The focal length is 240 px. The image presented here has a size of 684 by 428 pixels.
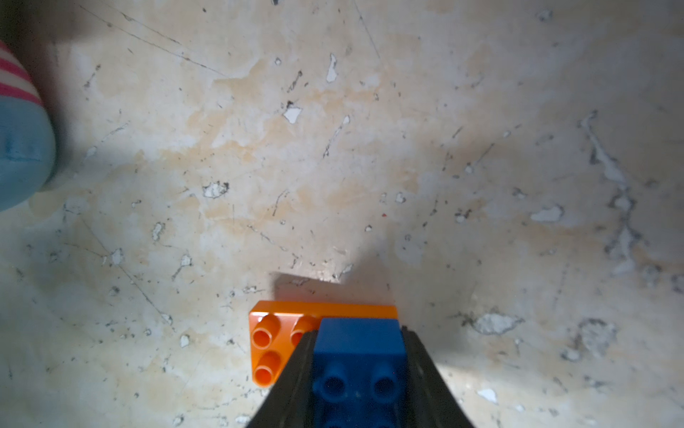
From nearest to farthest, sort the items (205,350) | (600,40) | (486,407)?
(600,40) < (486,407) < (205,350)

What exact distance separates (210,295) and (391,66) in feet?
0.404

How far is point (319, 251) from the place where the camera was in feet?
0.337

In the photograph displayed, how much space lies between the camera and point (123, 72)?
106 millimetres

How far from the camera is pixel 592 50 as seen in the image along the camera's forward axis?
76 mm

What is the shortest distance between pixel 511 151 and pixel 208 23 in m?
0.125

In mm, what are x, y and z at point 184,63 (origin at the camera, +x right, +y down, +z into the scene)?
(-70, -57, 101)

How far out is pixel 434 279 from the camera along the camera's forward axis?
9.6 centimetres

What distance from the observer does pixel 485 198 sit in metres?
0.088

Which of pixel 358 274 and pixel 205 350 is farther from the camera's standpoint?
pixel 205 350

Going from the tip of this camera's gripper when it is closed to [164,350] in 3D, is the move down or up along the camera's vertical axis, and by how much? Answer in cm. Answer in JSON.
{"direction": "down", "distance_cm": 1.9}

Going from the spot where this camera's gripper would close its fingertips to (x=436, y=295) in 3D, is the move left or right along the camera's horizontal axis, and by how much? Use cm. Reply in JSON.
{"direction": "right", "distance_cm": 3.4}

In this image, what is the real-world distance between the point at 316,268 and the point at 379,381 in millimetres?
46

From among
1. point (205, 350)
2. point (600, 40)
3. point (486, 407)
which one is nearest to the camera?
point (600, 40)

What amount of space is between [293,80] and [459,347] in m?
0.119

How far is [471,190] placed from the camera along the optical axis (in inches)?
3.50

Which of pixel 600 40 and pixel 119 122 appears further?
pixel 119 122

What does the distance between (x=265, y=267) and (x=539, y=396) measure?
0.122 meters

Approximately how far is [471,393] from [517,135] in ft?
0.316

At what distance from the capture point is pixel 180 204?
0.111m

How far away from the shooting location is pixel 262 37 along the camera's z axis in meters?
0.094

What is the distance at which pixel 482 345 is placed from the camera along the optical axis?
0.096m

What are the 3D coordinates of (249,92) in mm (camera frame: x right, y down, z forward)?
(-41, -44, 98)

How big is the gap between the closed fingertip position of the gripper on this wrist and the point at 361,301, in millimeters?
16

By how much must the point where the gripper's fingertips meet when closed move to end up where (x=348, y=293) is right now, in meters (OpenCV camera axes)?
(-0.001, -0.017, 0.008)

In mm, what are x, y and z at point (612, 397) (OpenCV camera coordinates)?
(99, 67, 91)

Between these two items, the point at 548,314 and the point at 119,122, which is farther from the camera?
the point at 119,122
